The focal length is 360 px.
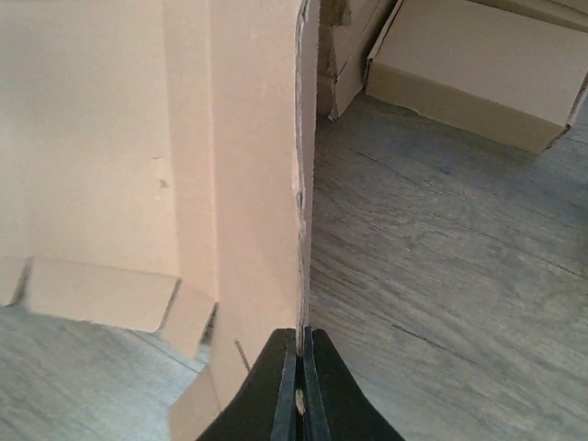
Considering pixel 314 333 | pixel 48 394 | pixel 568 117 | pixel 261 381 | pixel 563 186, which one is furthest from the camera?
pixel 48 394

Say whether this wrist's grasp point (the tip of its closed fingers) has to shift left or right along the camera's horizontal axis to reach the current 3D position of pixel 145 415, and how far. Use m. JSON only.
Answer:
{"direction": "left", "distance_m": 0.141}

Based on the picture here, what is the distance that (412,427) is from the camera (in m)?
0.305

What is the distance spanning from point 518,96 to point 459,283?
0.557 ft

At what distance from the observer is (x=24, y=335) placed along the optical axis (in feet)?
1.227

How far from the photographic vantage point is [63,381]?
14.06 inches

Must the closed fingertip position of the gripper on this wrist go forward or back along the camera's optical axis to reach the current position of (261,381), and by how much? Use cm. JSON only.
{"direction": "back", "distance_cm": 2.9}

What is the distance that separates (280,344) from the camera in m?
0.082

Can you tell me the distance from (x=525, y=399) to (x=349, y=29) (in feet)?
1.122

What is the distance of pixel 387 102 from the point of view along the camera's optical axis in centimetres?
37.5

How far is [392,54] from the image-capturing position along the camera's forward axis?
330mm

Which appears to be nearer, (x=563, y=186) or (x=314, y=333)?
(x=314, y=333)

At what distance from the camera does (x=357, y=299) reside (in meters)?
0.335

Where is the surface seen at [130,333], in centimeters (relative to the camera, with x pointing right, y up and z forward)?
(-16.2, -11.4, 35.8)

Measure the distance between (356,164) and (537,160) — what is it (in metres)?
0.172

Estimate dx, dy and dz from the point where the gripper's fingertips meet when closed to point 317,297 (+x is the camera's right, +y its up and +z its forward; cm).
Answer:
(2.2, -3.8, 24.5)

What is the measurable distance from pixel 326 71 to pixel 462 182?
168 millimetres

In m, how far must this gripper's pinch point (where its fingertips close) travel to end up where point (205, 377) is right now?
0.259

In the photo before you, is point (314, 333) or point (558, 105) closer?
point (314, 333)

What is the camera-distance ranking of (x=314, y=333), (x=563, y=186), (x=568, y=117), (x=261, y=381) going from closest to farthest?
(x=261, y=381)
(x=314, y=333)
(x=568, y=117)
(x=563, y=186)

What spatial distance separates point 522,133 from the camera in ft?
1.062

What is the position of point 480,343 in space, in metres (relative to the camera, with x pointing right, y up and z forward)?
(0.166, -0.108, 0.312)

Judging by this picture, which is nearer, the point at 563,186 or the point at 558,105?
the point at 558,105

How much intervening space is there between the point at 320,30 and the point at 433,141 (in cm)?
16.3

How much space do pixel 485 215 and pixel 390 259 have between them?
0.324ft

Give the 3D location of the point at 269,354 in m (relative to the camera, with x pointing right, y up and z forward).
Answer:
(-0.005, -0.029, 0.078)

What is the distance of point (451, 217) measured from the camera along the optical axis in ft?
1.115
